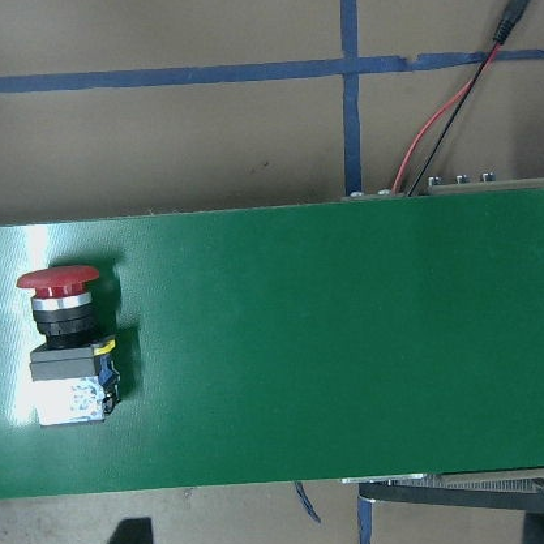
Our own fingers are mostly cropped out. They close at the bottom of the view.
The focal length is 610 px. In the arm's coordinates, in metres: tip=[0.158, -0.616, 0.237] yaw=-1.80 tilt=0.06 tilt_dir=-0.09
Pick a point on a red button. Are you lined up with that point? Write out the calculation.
Red button: pixel (56, 281)
Spot straight below the gripper: (315, 399)
Gap right in the image ≈ -0.130 m
Gap up in the image ≈ 0.067 m
Image right, in the arm's axes = (cos(yaw), sin(yaw)) = (cos(-1.80), sin(-1.80)) = (-0.227, -0.974)
Image up, in the arm's axes = (-sin(yaw), cos(yaw)) = (0.974, -0.227)
Move = gap right * image right + gap up * image up = -0.130 * (-0.227, -0.974) + 0.067 * (0.974, -0.227) = (0.095, 0.111) m
New position = tip + move = (0.158, -0.616) + (0.095, 0.111) = (0.253, -0.505) m
Distance to move = sqrt(0.095^2 + 0.111^2) = 0.146 m
Lined up (within 0.02 m)? 0.146 >= 0.02, so no
